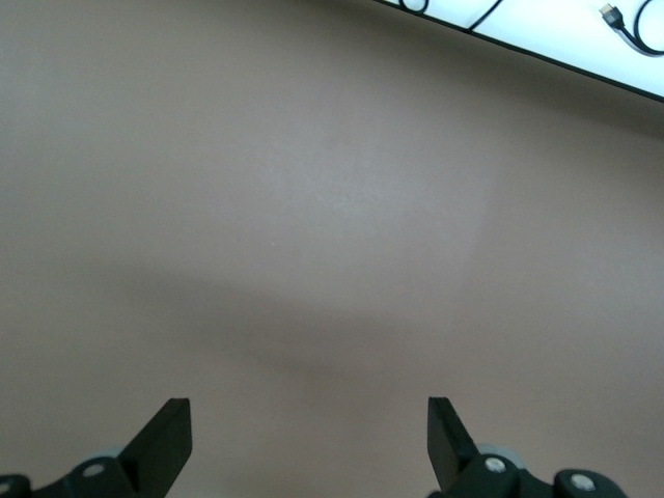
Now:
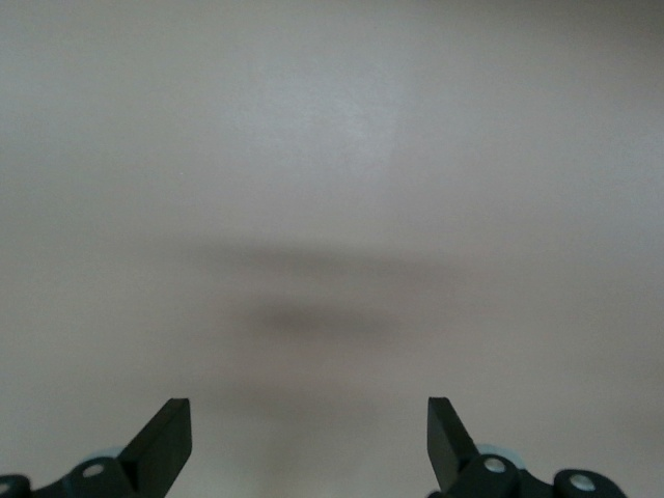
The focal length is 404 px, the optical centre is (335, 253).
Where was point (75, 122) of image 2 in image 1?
[182, 180]
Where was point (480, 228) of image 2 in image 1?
[536, 336]
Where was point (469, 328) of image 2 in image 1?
[514, 429]
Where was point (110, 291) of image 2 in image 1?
[175, 346]
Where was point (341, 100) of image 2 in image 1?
[432, 203]
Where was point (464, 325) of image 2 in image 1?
[510, 425]
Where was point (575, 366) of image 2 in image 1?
hidden
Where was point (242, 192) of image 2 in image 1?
[327, 270]
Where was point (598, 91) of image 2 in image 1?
[647, 233]
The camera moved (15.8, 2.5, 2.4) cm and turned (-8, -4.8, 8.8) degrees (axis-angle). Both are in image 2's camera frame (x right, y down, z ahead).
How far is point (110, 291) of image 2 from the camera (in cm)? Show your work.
Same point in image 1: (175, 346)
Lens distortion: small
Without the rotation = (175, 346) rotated by (8, 4.8, -8.8) degrees = (227, 306)
Parallax in x = 227 - 110 = 117 px
Pixels from centre = 227 - 335 = -108 px
Depth = (focal length * move right - pixels from centre * move ahead) / parallax = (404 * 15.8 - (-108) * 2.4) / 117 = (6383.2 - (-259.2)) / 117 = 6642.4 / 117 = 56.8 cm
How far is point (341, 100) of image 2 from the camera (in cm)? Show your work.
Same point in image 1: (432, 203)
Lens distortion: small
Without the rotation = (432, 203) rotated by (8, 4.8, -8.8) degrees = (458, 125)
Parallax in x = 458 - 341 = 117 px
Pixels from centre = 458 - 335 = 123 px
Depth = (focal length * move right - pixels from centre * move ahead) / parallax = (404 * 15.8 - 123 * 2.4) / 117 = (6383.2 - 295.2) / 117 = 6088 / 117 = 52.0 cm
